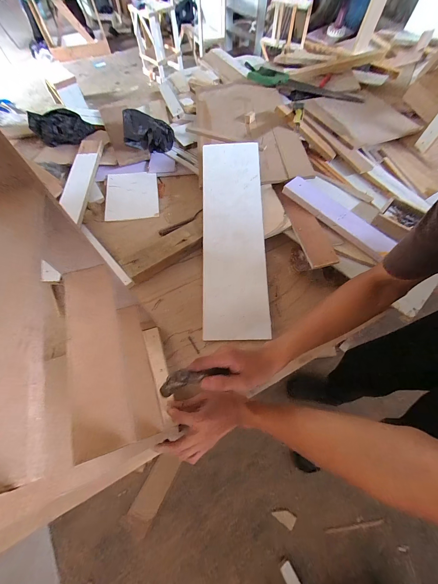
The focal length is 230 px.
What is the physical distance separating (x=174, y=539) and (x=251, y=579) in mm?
319

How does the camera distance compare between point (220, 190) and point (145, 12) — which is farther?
point (145, 12)

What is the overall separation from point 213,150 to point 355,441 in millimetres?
668

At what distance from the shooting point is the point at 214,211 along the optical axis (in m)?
0.568

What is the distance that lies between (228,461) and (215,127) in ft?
4.344

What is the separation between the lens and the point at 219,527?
918 millimetres

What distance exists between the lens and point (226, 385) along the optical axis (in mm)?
326

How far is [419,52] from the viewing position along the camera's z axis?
3.552ft

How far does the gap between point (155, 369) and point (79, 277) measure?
9.76 inches

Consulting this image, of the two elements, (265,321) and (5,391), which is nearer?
(5,391)

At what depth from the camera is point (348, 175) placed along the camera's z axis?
701mm

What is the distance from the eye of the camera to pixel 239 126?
2.453 feet

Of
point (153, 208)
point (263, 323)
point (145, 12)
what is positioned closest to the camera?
point (263, 323)

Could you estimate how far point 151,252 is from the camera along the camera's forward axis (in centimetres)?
54.7

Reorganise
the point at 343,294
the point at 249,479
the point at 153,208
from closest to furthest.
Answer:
1. the point at 343,294
2. the point at 153,208
3. the point at 249,479

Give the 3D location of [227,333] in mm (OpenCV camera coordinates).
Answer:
(19, 89, 496)

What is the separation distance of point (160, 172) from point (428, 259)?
0.705 metres

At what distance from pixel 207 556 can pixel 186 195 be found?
1.330 metres

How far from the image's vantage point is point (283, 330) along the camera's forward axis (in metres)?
0.501

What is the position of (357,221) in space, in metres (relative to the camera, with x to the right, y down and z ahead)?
(0.332, -0.168, 0.546)

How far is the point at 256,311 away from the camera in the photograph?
0.512 metres

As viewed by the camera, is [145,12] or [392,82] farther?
[145,12]

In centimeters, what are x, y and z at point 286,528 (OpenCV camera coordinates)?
(27.0, 94.1, 90.8)
